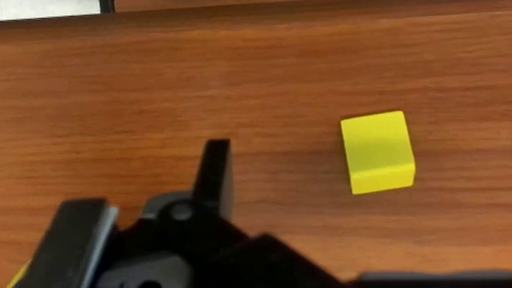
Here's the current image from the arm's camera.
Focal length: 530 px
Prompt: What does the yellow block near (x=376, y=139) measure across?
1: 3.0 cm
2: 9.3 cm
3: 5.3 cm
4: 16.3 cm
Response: 1

